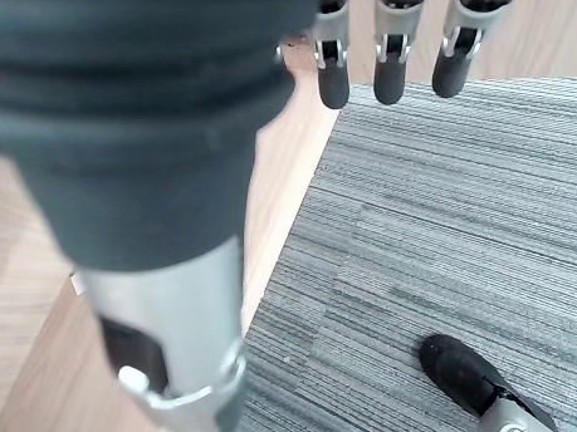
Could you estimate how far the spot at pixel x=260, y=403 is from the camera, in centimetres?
roughly 63.3 centimetres
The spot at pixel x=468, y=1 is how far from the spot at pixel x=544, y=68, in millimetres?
roughly 622 millimetres
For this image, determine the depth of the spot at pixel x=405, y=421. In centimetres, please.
roughly 55.4 centimetres
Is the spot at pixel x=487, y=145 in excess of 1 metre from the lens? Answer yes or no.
no
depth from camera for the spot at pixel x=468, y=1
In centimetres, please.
roughly 11.4 centimetres
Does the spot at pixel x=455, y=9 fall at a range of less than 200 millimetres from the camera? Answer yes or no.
yes
